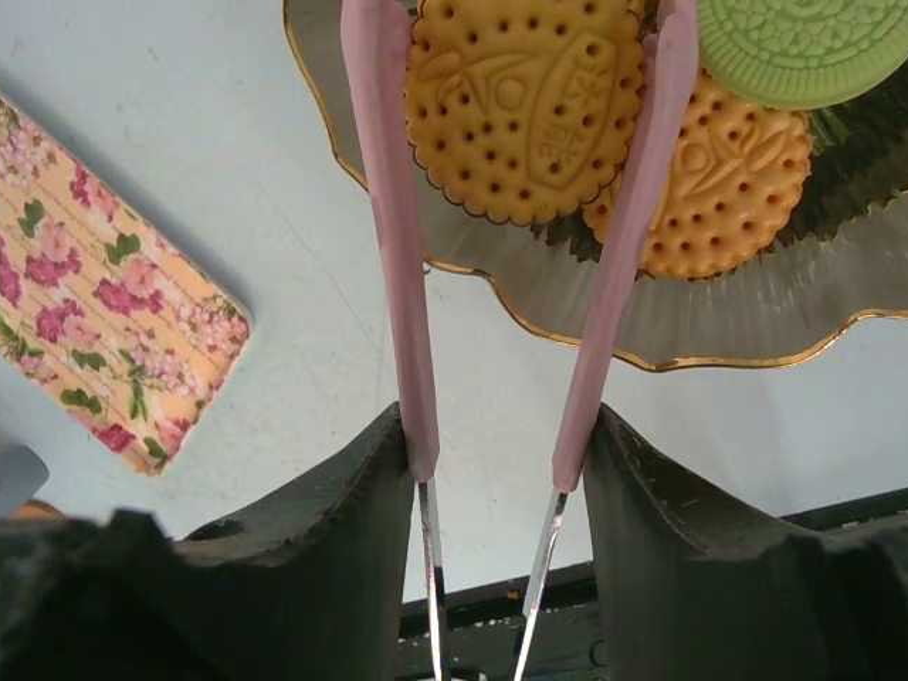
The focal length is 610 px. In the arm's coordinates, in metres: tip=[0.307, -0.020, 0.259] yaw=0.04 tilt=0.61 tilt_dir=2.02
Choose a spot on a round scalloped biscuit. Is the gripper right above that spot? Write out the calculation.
Round scalloped biscuit: at (741, 156)
Going straight down, the gripper lands at: (613, 241)
Error right in the image ~ 0.049 m
Error up in the image ~ 0.060 m
Image right, in the arm's axes = (cos(yaw), sin(yaw)) = (cos(0.04), sin(0.04)) = (0.999, 0.040)
Image up, in the arm's axes = (-sin(yaw), cos(yaw)) = (-0.040, 0.999)
Move = error right * image right + error up * image up = 0.049 * (0.999, 0.040) + 0.060 * (-0.040, 0.999) = (0.047, 0.062) m
New position = tip + move = (0.307, -0.020) + (0.047, 0.062) = (0.354, 0.042) m
Distance to move = sqrt(0.047**2 + 0.062**2) = 0.078 m
Lined up (within 0.02 m)? 0.078 >= 0.02, so no
